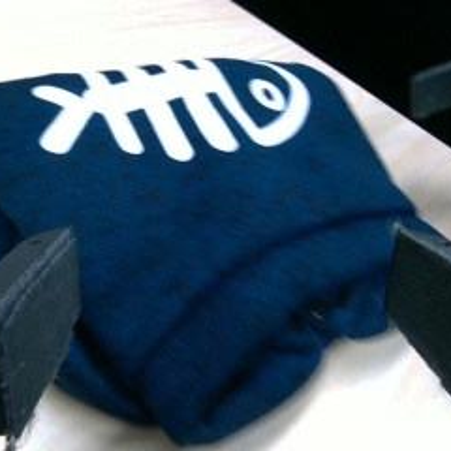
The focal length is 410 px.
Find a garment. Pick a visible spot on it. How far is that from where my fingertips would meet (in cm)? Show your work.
Where the fingertips would meet: at (232, 252), depth ≈ 11.4 cm
Garment: at (202, 162), depth ≈ 17.2 cm
Ahead = object depth - fingertip depth = 17.2 - 11.4 = 5.8 cm
Right of the fingertips ≈ -0.8 cm
Down from the fingertips ≈ -3.4 cm
Straight-line distance = √(ahead² + right² + down²) = √(5.8² + (-0.8)² + (-3.4)²) = 6.8 cm
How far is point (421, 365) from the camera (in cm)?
19.6
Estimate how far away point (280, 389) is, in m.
0.14
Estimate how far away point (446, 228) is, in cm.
28.5
